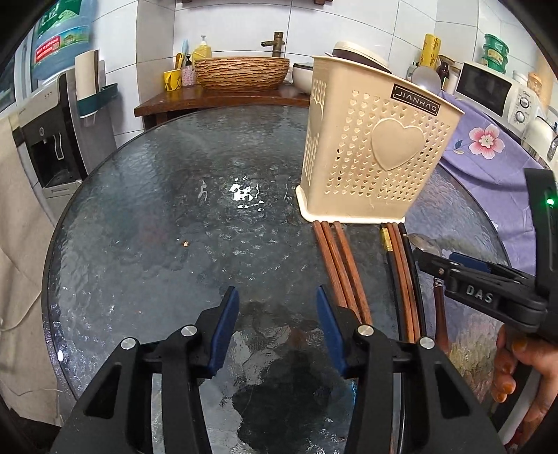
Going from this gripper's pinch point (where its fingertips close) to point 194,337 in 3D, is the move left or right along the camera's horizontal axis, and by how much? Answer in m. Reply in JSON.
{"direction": "left", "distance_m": 0.032}

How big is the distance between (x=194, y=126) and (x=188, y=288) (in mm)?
372

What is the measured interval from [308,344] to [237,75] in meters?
0.77

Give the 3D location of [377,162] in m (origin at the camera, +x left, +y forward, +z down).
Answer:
(-0.086, 0.165, -0.063)

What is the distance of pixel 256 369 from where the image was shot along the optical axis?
0.394 ft

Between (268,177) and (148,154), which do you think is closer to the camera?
(268,177)

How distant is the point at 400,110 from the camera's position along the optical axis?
125mm

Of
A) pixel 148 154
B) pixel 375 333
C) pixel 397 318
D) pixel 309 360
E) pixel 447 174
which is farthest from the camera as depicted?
pixel 447 174

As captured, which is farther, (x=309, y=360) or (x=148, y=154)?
(x=148, y=154)

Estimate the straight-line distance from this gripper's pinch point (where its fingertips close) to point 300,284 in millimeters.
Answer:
42

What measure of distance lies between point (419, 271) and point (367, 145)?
0.452ft

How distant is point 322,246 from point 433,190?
0.29 meters

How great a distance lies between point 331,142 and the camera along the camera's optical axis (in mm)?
150

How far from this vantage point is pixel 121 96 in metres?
0.54

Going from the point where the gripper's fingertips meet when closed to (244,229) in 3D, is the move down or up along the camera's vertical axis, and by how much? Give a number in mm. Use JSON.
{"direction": "up", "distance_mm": 40}

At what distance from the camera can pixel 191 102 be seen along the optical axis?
1.925 feet

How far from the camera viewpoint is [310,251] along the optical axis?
0.19 metres

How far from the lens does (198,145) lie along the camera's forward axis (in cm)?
31.9

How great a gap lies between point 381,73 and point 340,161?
8.1cm

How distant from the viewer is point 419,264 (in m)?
0.17

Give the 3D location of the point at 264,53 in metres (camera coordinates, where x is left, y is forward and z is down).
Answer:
(0.069, 0.786, -0.905)

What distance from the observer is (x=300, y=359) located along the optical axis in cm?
12.7

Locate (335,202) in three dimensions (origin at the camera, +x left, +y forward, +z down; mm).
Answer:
(-55, 201, -32)

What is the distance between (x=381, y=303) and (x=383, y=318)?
1.4cm

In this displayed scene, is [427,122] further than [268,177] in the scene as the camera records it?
No

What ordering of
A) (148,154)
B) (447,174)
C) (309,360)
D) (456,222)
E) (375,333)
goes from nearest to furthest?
1. (375,333)
2. (309,360)
3. (456,222)
4. (148,154)
5. (447,174)

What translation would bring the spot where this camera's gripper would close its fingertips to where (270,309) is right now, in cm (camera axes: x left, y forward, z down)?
(0.6, 2.1, 2.0)
